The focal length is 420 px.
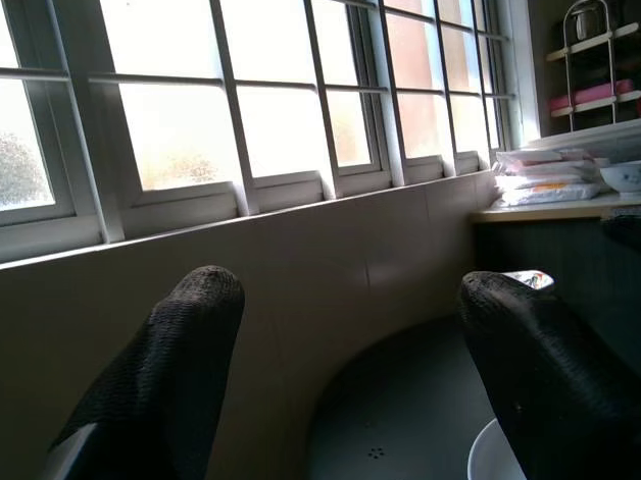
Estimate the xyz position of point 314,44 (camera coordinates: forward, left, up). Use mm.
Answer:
(684, 10, 325)

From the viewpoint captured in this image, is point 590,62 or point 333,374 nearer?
point 333,374

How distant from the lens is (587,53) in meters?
1.066

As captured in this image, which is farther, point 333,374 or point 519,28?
point 519,28

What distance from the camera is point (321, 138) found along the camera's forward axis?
70.0 cm

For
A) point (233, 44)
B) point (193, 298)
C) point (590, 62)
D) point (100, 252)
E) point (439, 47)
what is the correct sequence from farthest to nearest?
point (590, 62)
point (439, 47)
point (233, 44)
point (100, 252)
point (193, 298)

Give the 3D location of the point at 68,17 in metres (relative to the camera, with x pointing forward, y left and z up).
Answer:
(0.460, 0.280, 0.248)

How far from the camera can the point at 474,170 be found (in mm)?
1023

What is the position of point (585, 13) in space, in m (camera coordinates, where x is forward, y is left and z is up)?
(1.057, -0.686, 0.588)

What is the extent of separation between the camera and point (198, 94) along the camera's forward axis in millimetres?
580

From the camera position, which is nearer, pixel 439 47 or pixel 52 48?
pixel 52 48

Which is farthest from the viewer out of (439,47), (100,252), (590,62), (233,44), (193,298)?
(590,62)

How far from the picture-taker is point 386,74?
2.659ft

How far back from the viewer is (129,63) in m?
0.522

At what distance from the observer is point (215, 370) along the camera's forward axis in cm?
8.4

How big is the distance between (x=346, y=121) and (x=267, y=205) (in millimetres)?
259

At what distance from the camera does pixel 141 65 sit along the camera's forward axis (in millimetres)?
532

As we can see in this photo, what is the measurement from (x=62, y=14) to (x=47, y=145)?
0.472 feet

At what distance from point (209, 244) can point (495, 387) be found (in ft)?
1.441

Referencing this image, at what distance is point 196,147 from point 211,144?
0.025 metres

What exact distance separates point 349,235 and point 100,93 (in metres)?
0.382

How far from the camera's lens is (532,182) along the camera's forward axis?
857 millimetres

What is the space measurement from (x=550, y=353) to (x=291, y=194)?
2.039ft
